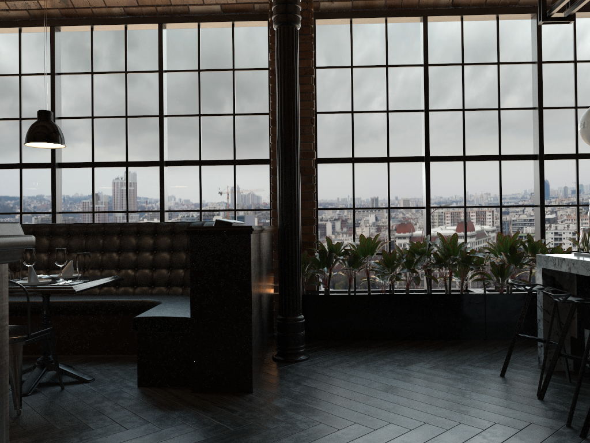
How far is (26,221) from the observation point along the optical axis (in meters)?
5.81

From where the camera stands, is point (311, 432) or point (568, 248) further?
point (568, 248)

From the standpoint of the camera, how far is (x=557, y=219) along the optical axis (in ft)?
18.4

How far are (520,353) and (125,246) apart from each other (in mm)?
3864

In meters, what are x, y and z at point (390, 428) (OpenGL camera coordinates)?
(0.54, -1.16, -2.88)

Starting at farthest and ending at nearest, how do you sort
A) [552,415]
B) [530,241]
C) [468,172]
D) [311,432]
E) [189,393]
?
[468,172] > [530,241] > [189,393] > [552,415] > [311,432]

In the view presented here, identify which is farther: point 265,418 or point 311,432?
point 265,418

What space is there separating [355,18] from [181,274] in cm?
334

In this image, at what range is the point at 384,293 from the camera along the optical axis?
534cm

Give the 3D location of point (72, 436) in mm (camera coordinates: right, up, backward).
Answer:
(-1224, -1186, -2815)

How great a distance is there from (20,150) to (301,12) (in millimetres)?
3514

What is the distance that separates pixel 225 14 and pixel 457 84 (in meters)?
2.69

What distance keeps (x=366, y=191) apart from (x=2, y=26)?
450 centimetres

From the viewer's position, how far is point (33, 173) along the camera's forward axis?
19.1 feet

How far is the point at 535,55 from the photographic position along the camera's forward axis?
560 cm

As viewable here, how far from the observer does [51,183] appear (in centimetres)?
572

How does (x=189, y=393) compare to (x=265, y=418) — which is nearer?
(x=265, y=418)

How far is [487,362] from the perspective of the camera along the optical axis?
166 inches

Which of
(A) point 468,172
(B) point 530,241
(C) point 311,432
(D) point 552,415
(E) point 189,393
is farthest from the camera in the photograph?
(A) point 468,172

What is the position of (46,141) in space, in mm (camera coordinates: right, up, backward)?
(-1828, 591, -3756)

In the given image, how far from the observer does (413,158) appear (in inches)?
223

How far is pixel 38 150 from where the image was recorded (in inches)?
229

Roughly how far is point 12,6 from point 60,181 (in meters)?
1.97
